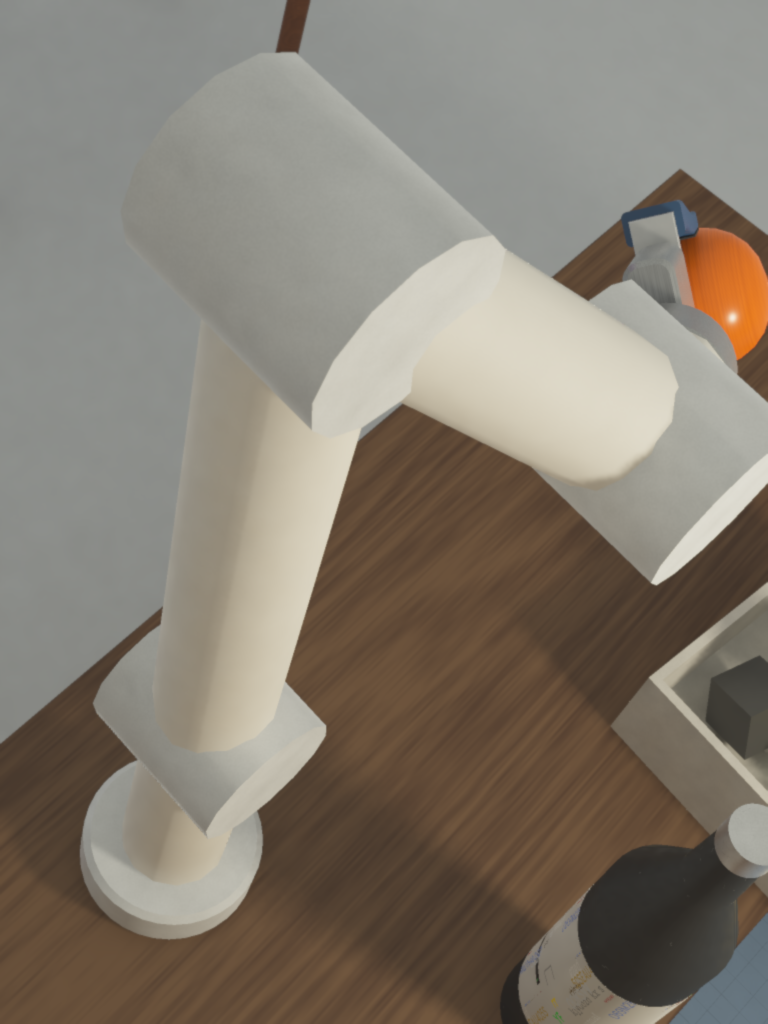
Which is farther away in this picture, the bottle at (643,932) or the cube at (741,706)? Format: JSON
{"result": "cube"}
I want to know how far the surface at (496,58) is from the bottle at (643,932). In centimetres, please. Format: JSON
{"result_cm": 182.8}
How much distance separates the camera from the surface at (127,321)? In centimetres, please. Format: JSON
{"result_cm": 202.5}
Does the surface at (243,657) sit beyond the 50 cm mark from the camera? Format: JSON
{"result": true}
distance camera the surface at (496,58)
In centimetres, please. Format: JSON
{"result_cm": 242.7}
If I drew a straight line from the surface at (215,466) to the cube at (741,706), how long would it be? In centimetres, please. Format: JSON
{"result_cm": 60.3}
Need to know how much deeper the surface at (714,803) is than the surface at (311,423). In centimetres, please. Format: JSON
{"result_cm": 57.8}
